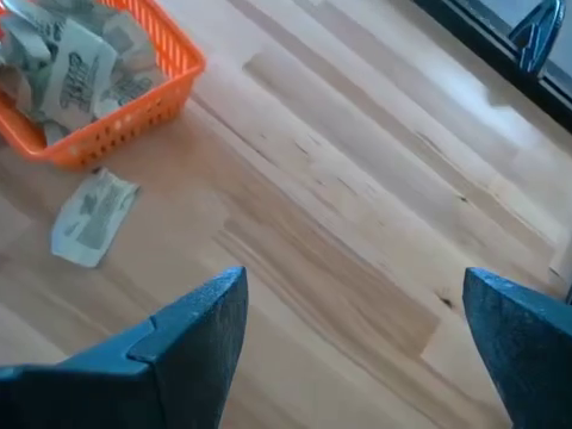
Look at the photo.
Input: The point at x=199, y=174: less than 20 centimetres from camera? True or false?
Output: false
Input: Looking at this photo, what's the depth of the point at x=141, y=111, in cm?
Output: roughly 24.4 centimetres
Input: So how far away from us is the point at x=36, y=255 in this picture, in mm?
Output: roughly 249 millimetres
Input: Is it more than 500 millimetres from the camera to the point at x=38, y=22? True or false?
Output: false
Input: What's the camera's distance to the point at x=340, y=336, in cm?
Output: roughly 26.4 centimetres
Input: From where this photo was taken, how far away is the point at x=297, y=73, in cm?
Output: roughly 31.9 centimetres
